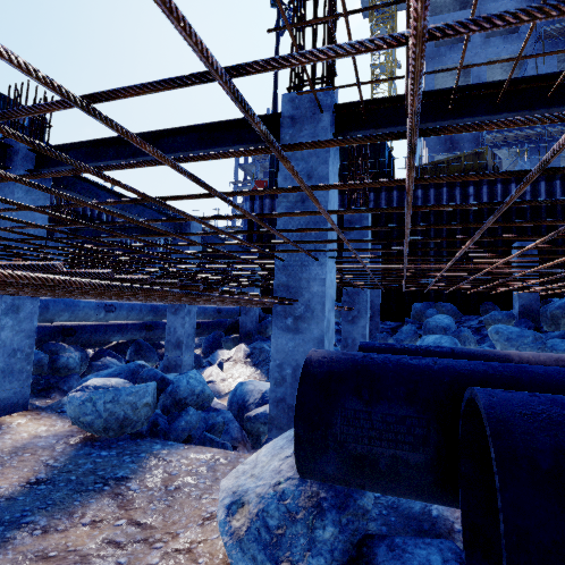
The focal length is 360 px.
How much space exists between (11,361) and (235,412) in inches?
149

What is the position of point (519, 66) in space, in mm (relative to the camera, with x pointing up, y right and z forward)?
(18898, 20612, 31574)

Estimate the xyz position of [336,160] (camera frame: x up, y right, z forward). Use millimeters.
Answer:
(1527, 669, 4507)

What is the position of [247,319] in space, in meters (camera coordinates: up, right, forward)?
(-1.50, -1.44, 15.03)

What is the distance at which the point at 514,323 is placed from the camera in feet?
39.7

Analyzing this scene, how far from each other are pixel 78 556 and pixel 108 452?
1950 mm

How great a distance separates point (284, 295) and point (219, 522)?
7.57 feet

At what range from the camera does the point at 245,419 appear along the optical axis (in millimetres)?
6063

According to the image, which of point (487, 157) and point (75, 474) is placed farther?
point (487, 157)

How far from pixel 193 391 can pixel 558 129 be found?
33037 millimetres

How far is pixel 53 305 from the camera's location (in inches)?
336

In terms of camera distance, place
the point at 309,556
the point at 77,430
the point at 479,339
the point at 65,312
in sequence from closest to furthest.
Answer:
the point at 309,556
the point at 77,430
the point at 65,312
the point at 479,339

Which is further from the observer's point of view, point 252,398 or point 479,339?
point 479,339

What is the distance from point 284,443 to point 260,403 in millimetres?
3987

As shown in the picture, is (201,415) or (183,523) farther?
(201,415)

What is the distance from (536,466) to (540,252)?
1640 centimetres

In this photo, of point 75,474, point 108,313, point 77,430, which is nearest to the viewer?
point 75,474

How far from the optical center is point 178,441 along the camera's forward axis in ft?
17.5

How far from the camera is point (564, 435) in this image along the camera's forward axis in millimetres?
885

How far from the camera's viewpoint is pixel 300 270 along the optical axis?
408 centimetres

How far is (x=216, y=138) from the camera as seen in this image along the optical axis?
490cm

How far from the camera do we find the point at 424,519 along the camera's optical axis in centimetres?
264

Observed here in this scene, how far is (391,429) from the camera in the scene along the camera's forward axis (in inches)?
64.0
